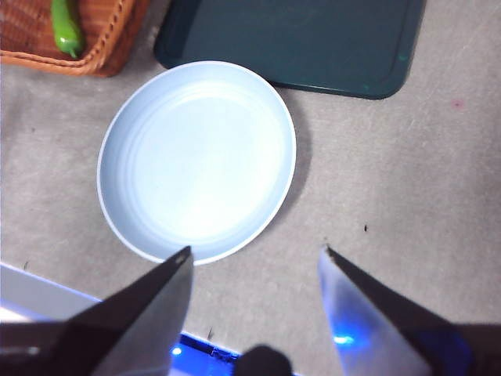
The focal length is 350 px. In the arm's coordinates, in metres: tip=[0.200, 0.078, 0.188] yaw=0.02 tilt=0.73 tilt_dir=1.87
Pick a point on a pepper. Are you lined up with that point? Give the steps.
Pepper: at (68, 35)
Going straight down, the gripper lands at: (304, 283)
Gap right in the image ≈ -0.252 m
Gap up in the image ≈ 0.269 m
Image right, in the arm's axes = (cos(yaw), sin(yaw)) = (cos(0.02), sin(0.02)) = (1.000, 0.020)
Image up, in the arm's axes = (-sin(yaw), cos(yaw)) = (-0.020, 1.000)
Move = gap right × image right + gap up × image up = -0.252 × (1.000, 0.020) + 0.269 × (-0.020, 1.000) = (-0.257, 0.264) m
New position = tip + move = (0.200, 0.078) + (-0.257, 0.264) = (-0.057, 0.342) m
Distance to move = √((-0.257)² + 0.264²) = 0.368 m
Lined up (within 0.02 m)? 0.368 ≥ 0.02, so no
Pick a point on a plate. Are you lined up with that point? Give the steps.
Plate: at (197, 154)
Going straight down, the gripper lands at: (304, 283)
Gap right in the image ≈ -0.102 m
Gap up in the image ≈ 0.125 m
Image right, in the arm's axes = (cos(yaw), sin(yaw)) = (cos(0.02), sin(0.02)) = (1.000, 0.020)
Image up, in the arm's axes = (-sin(yaw), cos(yaw)) = (-0.020, 1.000)
Move = gap right × image right + gap up × image up = -0.102 × (1.000, 0.020) + 0.125 × (-0.020, 1.000) = (-0.104, 0.123) m
New position = tip + move = (0.200, 0.078) + (-0.104, 0.123) = (0.096, 0.201) m
Distance to move = √((-0.104)² + 0.123²) = 0.161 m
Lined up (within 0.02 m)? 0.161 ≥ 0.02, so no
